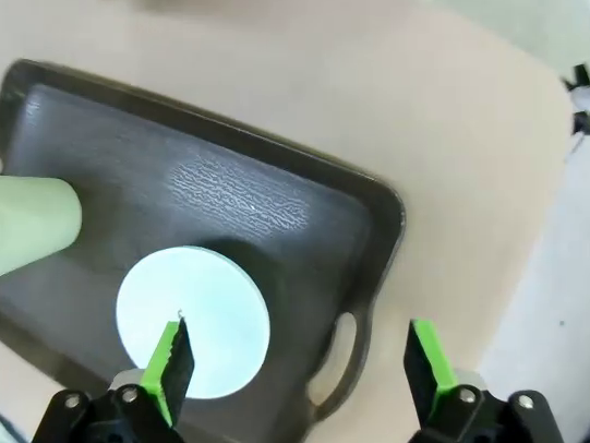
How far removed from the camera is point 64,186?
305 mm

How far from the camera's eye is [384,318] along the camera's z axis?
12.02 inches

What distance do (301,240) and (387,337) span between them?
0.107m

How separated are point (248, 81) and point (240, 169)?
6.8cm

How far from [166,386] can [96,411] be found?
0.023 metres

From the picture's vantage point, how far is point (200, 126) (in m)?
0.285

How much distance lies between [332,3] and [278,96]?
8.6 cm

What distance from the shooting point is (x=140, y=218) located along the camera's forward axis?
1.023ft

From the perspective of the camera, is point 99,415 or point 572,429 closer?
point 99,415

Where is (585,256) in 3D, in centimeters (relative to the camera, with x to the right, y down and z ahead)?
(97.7, 12.3, 108.1)

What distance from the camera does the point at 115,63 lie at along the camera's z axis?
0.972ft

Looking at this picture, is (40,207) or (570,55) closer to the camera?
(40,207)

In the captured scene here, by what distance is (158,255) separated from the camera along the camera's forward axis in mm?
258

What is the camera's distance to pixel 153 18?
289mm

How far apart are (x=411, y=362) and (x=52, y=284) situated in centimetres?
34.4

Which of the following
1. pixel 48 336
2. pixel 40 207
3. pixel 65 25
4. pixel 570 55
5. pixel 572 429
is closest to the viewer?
pixel 40 207

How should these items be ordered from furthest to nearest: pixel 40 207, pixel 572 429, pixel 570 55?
pixel 572 429 > pixel 570 55 > pixel 40 207

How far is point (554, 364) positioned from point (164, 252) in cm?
144.6

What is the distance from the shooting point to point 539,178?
10.84 inches

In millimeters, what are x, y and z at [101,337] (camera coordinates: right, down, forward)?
(-182, 110, 334)

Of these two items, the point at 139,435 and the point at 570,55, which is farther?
the point at 570,55

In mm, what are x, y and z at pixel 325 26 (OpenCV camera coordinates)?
(23, -148, 277)

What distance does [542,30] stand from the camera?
99.8 cm
